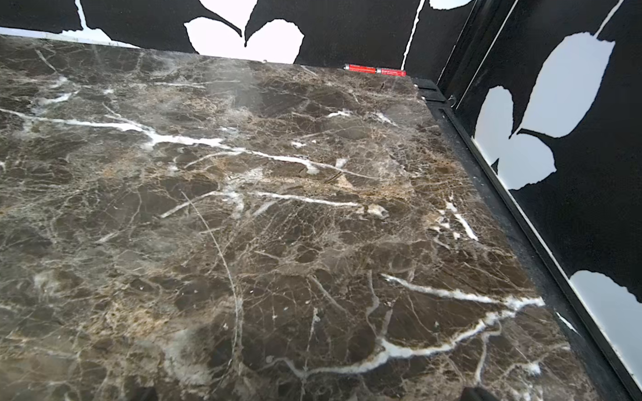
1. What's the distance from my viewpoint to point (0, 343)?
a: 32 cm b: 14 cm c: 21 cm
b
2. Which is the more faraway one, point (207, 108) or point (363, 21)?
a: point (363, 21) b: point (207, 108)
a
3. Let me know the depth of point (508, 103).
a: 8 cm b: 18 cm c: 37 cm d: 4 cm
c
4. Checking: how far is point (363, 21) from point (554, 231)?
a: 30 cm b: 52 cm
a
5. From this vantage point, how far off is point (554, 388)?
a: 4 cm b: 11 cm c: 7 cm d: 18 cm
d
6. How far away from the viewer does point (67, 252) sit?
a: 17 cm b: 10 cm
a
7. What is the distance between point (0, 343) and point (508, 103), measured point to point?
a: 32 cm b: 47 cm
b
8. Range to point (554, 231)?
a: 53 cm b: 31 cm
b
